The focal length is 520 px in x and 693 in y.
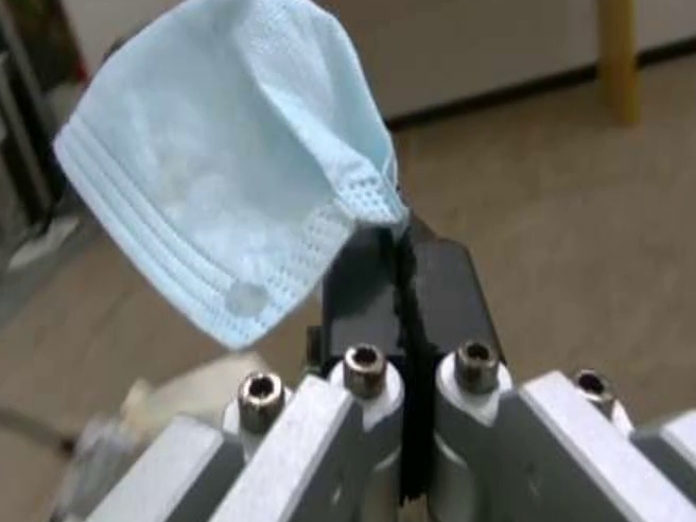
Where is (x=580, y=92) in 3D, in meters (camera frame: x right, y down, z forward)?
(0.900, -0.490, 1.977)

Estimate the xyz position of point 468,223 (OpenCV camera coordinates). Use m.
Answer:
(0.352, -0.084, 1.507)

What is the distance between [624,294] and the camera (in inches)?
42.72

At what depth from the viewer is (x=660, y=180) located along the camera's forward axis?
1346 millimetres

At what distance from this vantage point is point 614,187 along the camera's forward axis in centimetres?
140.2

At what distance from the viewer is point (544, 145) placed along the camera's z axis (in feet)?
5.684

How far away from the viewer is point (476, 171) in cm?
174.4

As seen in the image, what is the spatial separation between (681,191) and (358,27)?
1.320m

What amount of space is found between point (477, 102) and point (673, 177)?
35.83 inches

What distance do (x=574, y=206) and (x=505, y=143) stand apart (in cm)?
50.3

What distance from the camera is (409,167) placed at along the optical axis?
77.49 inches

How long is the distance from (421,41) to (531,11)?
0.431m

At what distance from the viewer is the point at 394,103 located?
223.0cm

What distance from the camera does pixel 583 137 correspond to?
1.680 m

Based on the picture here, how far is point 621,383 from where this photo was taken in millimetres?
923

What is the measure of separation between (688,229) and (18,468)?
1647mm

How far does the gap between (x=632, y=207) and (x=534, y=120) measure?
68.1 cm

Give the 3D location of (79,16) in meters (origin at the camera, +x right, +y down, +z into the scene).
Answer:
(-1.250, -0.855, 2.328)
